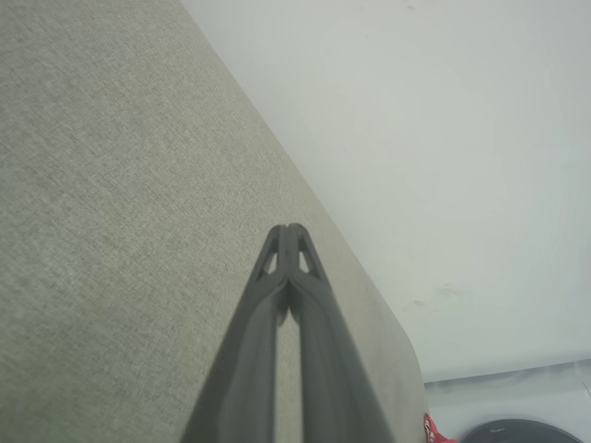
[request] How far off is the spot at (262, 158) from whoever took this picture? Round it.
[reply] Maybe 36 cm.
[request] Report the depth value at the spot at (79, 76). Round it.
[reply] Roughly 19 cm from the viewpoint.
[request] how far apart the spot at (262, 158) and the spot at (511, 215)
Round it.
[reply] 64 cm or so.
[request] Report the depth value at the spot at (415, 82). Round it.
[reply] Close to 54 cm.
